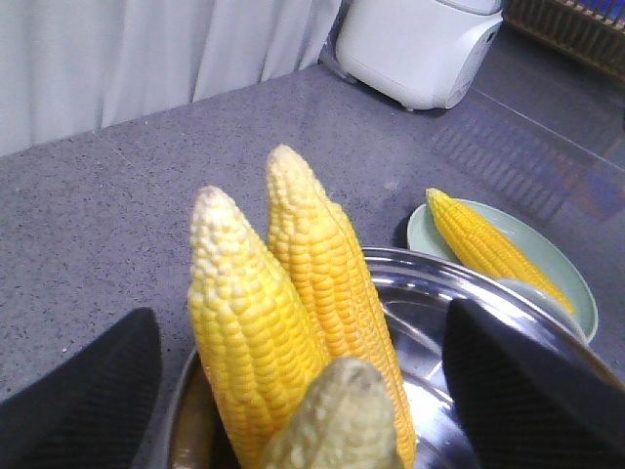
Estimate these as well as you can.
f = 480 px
- Guess how far pixel x=78, y=339 is from the lens. I need it in centimetres.
- 34 centimetres or so.
- How much distance separates the camera from pixel x=200, y=71? I need it in centimetres.
- Somewhere near 60 centimetres.
- what is distance of pixel x=316, y=288 to the camera
I need it in centimetres.
- Estimated at 21 centimetres.
